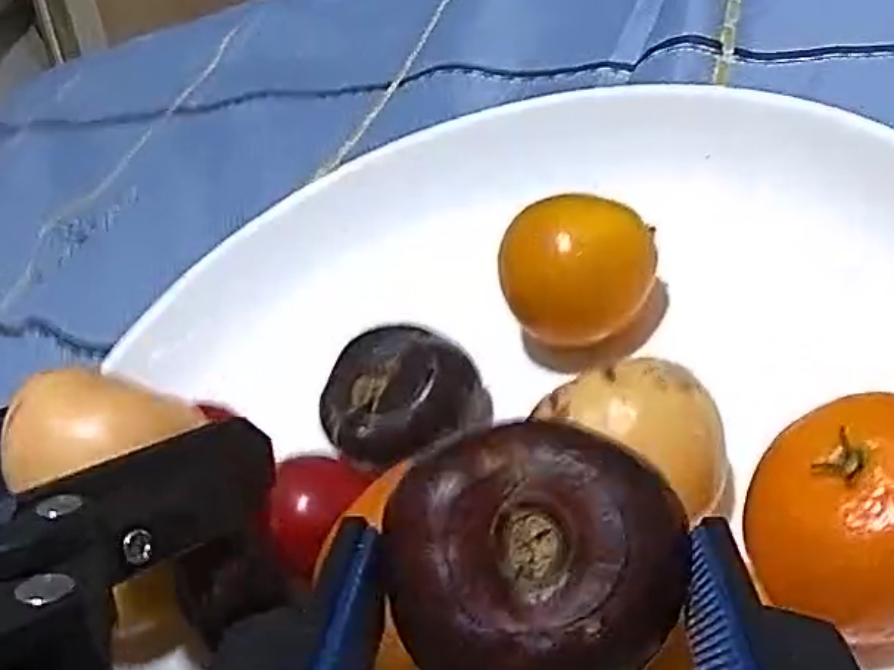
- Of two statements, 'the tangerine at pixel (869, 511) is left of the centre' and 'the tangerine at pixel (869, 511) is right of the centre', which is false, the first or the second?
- the first
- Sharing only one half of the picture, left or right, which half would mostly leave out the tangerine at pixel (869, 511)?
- left
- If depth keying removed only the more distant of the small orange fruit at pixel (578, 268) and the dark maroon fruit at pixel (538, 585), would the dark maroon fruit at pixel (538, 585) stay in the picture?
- yes
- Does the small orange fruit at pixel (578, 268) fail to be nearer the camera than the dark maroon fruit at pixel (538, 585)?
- yes
